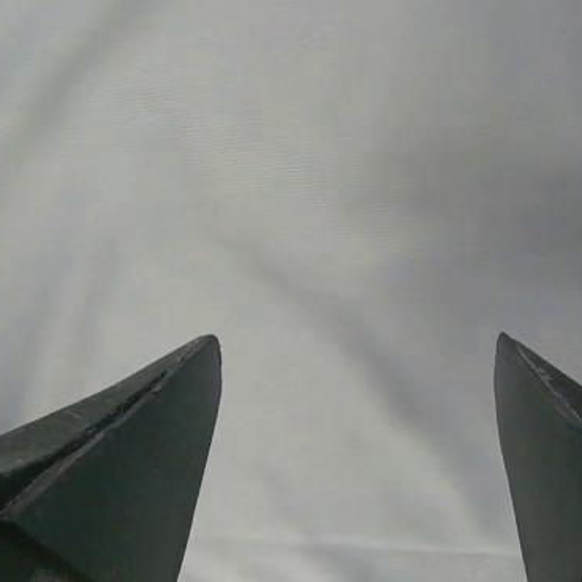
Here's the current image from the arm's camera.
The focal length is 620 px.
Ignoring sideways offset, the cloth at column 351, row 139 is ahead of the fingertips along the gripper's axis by 3 in.
